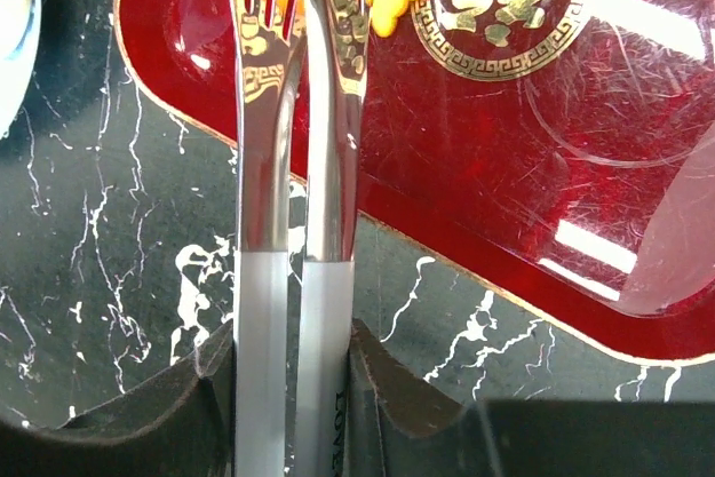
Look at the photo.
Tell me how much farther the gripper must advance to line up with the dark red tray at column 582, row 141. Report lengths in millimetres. approximately 52 mm
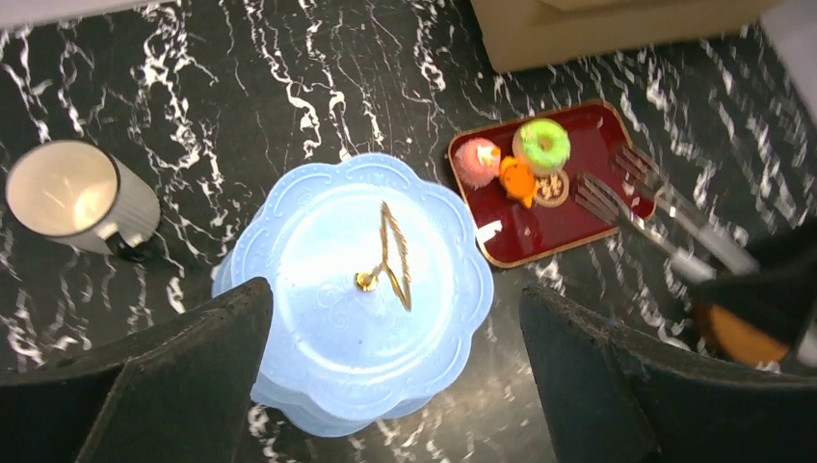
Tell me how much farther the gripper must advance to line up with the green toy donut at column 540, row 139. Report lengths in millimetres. approximately 329 mm
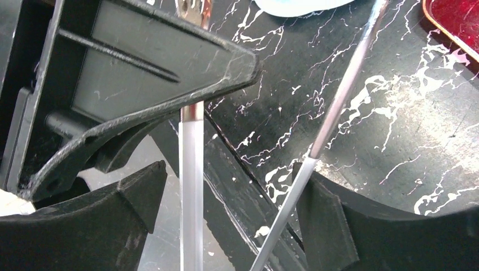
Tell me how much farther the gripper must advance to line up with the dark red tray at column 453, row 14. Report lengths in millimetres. approximately 178 mm
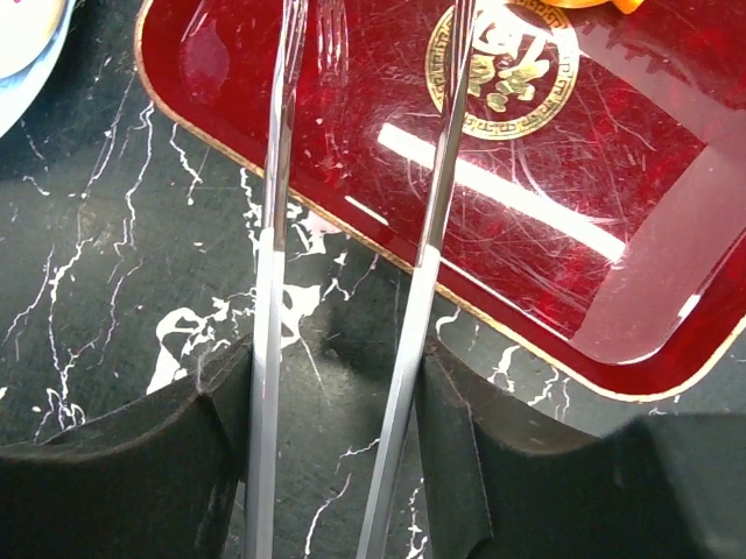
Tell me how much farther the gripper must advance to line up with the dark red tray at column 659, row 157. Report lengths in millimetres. approximately 72 mm
